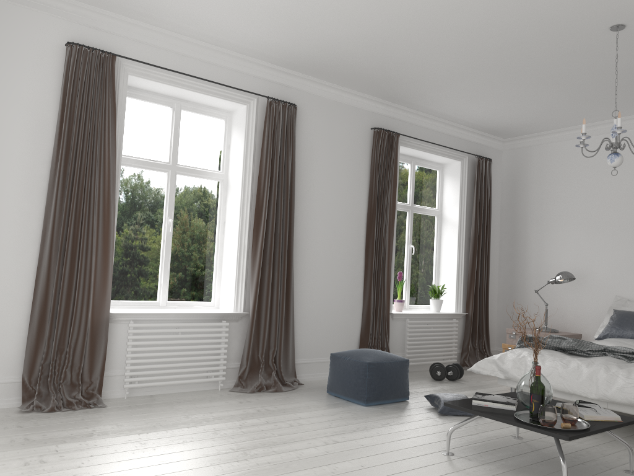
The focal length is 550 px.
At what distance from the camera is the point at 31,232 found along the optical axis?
403 centimetres

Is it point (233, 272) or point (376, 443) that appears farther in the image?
point (233, 272)

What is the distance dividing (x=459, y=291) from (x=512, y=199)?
150cm

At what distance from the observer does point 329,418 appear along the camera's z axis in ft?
13.4

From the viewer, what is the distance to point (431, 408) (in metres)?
4.58

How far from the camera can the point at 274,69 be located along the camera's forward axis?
5271 mm

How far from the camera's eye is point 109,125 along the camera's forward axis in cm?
426

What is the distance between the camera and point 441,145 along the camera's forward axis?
665 cm

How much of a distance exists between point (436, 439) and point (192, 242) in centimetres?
279

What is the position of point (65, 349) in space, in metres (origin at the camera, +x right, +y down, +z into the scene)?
(-1.86, 0.82, 4.05)

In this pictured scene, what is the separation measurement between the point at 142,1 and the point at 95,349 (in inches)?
104

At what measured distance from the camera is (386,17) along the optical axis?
4152 mm

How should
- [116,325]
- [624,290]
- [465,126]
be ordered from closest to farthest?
[116,325] < [624,290] < [465,126]

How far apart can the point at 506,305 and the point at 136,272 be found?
4831 mm

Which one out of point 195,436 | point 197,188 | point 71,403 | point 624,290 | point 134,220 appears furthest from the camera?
point 624,290

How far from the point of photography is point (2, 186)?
392 centimetres

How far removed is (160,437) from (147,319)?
1297 millimetres

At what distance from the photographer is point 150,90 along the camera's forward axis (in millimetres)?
4892

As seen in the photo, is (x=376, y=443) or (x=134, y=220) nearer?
(x=376, y=443)

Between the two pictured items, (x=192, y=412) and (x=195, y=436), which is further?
(x=192, y=412)

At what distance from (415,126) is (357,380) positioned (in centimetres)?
328

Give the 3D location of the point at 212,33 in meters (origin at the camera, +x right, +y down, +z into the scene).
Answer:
(-0.88, -1.71, 4.61)

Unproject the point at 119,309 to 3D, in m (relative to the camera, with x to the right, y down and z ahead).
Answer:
(-1.65, 0.60, 4.59)
